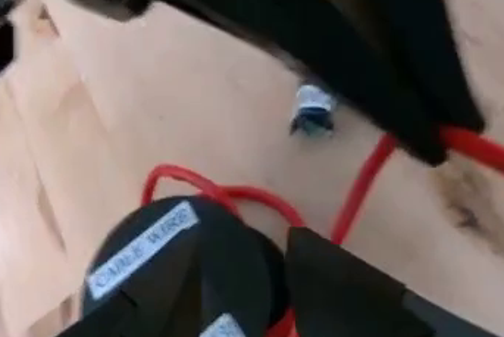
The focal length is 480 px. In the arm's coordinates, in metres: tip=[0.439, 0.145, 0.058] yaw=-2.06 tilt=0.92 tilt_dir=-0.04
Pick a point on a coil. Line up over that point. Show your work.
Coil: at (228, 262)
Going straight down, the gripper lands at: (324, 297)
Gap right in the picture ≈ -0.016 m
Gap up in the picture ≈ 0.005 m
Picture right, in the arm's axes = (cos(yaw), sin(yaw)) = (cos(-2.06), sin(-2.06)) = (-0.470, -0.883)
Picture up, in the arm's axes = (-sin(yaw), cos(yaw)) = (0.883, -0.470)
Move = gap right × picture right + gap up × picture up = -0.016 × (-0.470, -0.883) + 0.005 × (0.883, -0.470) = (0.012, 0.012) m
Target = tip + move = (0.439, 0.145) + (0.012, 0.012) = (0.451, 0.157) m
Length of the move = √(0.012² + 0.012²) = 0.017 m
Lined up to begin with (within 0.02 m)? 0.017 < 0.02, so yes
